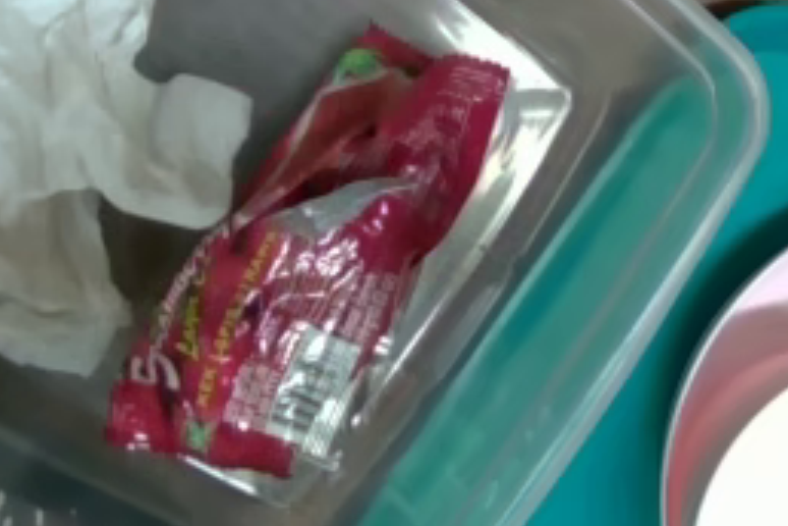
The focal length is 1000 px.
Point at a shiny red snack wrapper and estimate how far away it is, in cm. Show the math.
Pixel: (245, 371)
Edge pixels: (229, 215), (401, 302)
Apparent size = sqrt((401 - 229)^2 + (302 - 215)^2) = 193 px
Physical size ≈ 5.0 cm
Depth = focal length * physical size / apparent size = 1000 * 5.0 / 193 = 25.9 cm
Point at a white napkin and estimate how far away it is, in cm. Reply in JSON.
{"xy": [16, 123], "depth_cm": 24.1}
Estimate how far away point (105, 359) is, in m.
0.275
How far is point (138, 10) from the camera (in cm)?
25.2
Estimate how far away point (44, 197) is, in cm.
24.8
